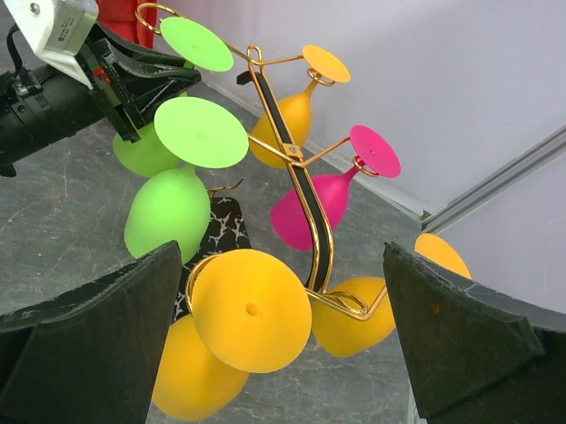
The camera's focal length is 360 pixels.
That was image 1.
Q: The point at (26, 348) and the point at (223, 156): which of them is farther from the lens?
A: The point at (223, 156), I'd say.
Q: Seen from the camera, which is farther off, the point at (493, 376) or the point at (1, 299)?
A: That's the point at (1, 299).
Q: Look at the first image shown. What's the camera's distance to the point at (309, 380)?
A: The camera is 517 mm from the point at (309, 380).
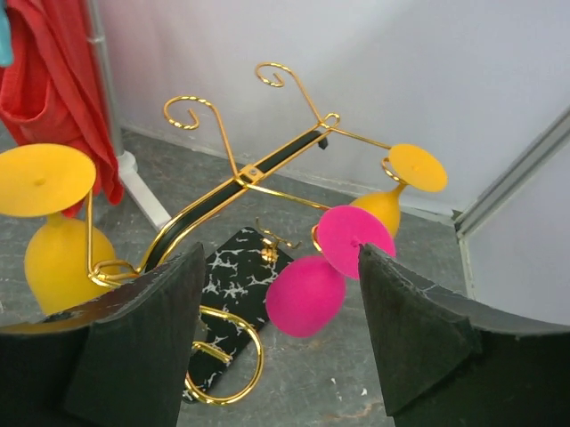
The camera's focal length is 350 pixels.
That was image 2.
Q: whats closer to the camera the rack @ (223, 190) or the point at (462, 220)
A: Closer: the rack @ (223, 190)
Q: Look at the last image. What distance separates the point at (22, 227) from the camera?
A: I'd estimate 550 mm.
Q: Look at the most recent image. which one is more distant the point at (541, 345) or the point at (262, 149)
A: That would be the point at (262, 149).
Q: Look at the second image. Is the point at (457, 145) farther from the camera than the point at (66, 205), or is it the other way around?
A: The point at (457, 145).
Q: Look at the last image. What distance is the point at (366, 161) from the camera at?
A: Depth: 695 mm.
